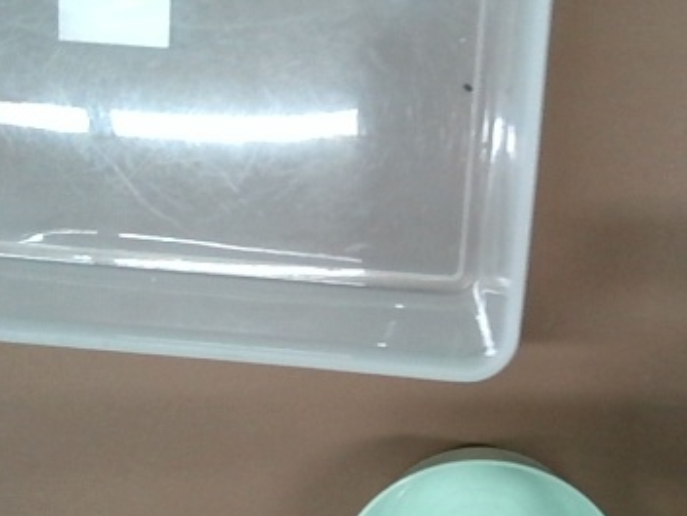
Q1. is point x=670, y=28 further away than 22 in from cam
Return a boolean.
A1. false

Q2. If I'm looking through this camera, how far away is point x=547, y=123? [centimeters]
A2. approx. 29.9 cm

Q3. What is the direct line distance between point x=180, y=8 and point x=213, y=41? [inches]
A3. approx. 0.7 in

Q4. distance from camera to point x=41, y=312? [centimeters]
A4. approx. 25.6 cm

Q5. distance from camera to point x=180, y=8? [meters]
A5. approx. 0.317 m

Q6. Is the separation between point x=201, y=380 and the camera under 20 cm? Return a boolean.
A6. false

